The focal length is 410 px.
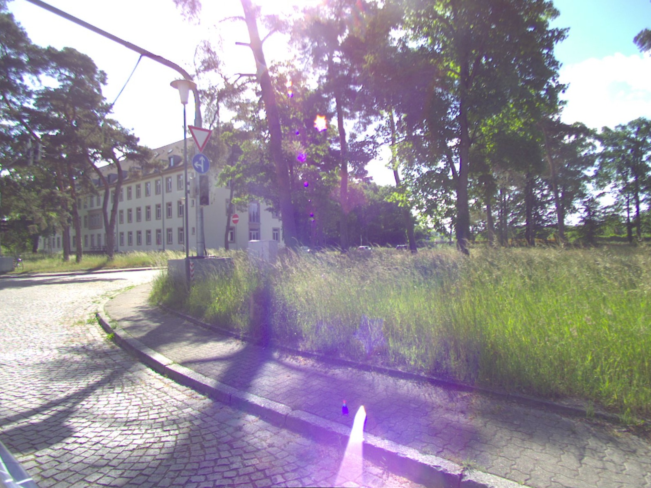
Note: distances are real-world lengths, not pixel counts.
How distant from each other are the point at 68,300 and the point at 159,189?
177 ft

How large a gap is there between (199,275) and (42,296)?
634 cm

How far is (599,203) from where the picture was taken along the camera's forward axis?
3188 inches

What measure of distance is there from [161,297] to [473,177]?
54.2 ft

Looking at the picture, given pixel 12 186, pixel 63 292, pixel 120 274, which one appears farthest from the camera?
pixel 12 186

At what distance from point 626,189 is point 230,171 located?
83.9 m

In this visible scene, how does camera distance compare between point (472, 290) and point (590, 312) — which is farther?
point (472, 290)

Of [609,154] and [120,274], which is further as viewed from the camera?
[609,154]

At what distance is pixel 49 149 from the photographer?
2601 centimetres

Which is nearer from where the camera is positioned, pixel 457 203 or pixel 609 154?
pixel 457 203

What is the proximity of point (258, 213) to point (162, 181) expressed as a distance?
14.2 metres

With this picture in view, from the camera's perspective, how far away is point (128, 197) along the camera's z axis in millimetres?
63533

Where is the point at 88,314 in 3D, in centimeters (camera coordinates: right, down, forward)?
(-555, 160, 938)

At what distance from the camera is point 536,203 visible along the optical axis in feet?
266

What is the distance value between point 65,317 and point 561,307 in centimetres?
952

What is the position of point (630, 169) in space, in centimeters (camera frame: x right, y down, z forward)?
(6002, -1421, 8168)

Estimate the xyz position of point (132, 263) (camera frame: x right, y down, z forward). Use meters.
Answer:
(-14.87, 1.47, 30.90)

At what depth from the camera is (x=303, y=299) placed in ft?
22.4

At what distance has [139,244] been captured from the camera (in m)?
60.8

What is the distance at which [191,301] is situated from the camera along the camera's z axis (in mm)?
8650

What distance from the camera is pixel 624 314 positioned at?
3.88 metres

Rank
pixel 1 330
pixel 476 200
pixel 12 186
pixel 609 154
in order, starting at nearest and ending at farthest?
pixel 1 330 < pixel 476 200 < pixel 12 186 < pixel 609 154

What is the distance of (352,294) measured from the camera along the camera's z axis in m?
5.94
